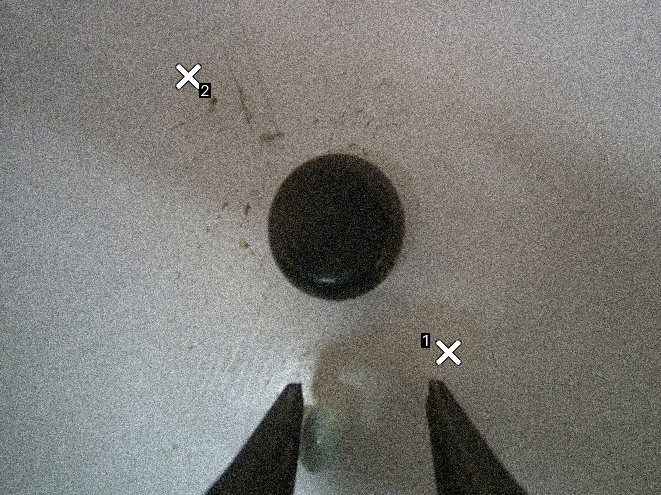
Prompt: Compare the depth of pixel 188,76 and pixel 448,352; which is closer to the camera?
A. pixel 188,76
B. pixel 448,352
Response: B.

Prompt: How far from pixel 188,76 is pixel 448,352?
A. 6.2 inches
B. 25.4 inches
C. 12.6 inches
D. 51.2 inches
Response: A.

